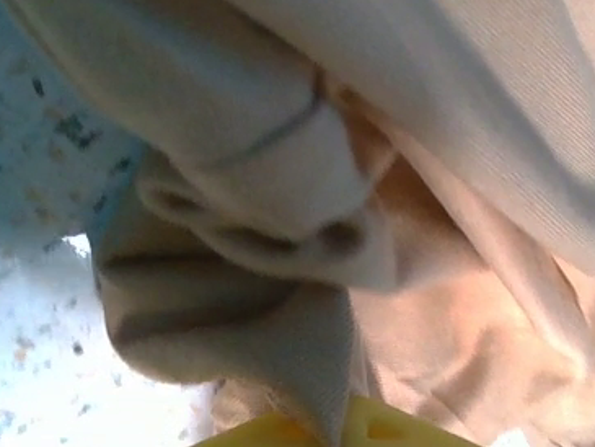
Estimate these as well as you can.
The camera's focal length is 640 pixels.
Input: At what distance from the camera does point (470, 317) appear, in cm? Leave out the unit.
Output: 14.3
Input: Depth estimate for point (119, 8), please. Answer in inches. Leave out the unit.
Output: 2.6
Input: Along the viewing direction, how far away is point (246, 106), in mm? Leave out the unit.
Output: 73
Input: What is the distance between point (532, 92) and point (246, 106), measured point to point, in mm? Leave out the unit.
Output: 45
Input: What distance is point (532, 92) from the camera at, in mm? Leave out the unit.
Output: 92
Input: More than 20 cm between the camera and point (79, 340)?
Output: no
